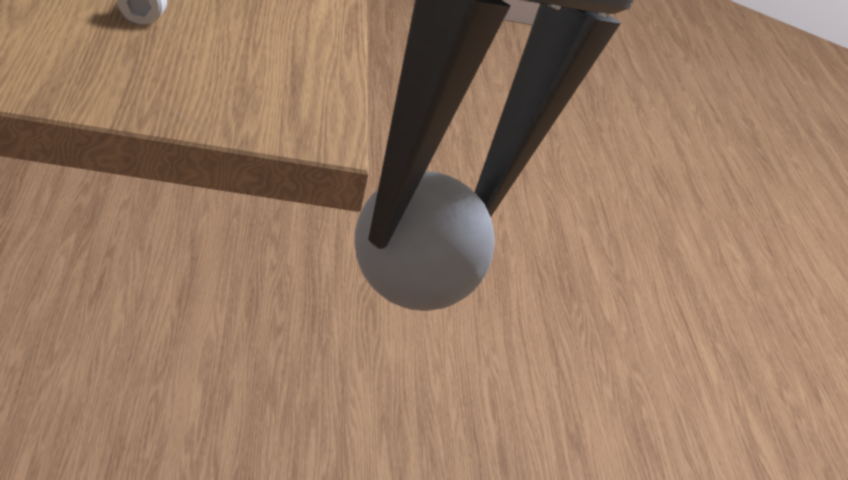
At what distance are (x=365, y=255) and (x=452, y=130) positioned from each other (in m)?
2.05

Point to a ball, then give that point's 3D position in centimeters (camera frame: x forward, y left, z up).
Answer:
(429, 246), at (49.3, -0.2, -0.2)

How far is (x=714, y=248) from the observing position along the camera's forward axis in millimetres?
2345

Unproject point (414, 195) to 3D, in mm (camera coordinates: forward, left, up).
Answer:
(499, 4, 17)

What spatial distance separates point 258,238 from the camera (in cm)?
206.0

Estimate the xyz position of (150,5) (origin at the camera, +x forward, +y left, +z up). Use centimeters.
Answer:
(88.3, 18.8, 16.1)

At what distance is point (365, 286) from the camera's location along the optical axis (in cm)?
200.6

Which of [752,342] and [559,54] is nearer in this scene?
[559,54]

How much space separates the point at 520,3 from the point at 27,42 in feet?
7.72

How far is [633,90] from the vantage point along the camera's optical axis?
2904mm

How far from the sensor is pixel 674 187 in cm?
252.5

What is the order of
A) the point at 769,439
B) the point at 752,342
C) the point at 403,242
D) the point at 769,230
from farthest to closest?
the point at 769,230 > the point at 752,342 > the point at 769,439 > the point at 403,242

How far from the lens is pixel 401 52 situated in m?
2.82

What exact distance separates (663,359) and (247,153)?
53.07 inches

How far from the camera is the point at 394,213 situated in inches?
19.06

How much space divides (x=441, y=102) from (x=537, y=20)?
3.11 inches

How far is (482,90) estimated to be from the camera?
2733 mm

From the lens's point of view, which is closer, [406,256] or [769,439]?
[406,256]
